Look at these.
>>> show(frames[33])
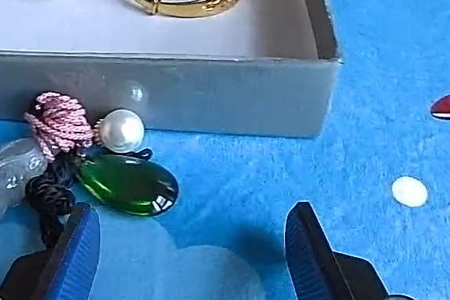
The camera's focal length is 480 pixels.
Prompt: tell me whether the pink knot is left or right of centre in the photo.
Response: left

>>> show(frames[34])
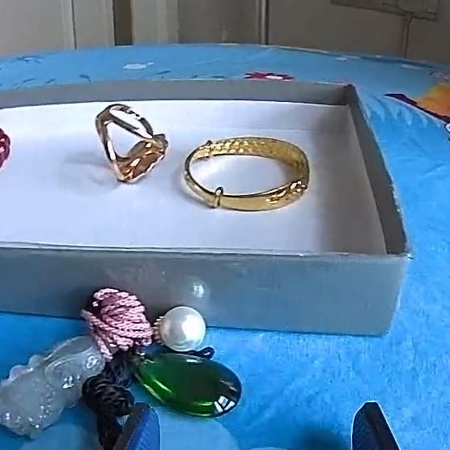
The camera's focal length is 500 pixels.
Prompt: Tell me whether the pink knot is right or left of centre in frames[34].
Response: left

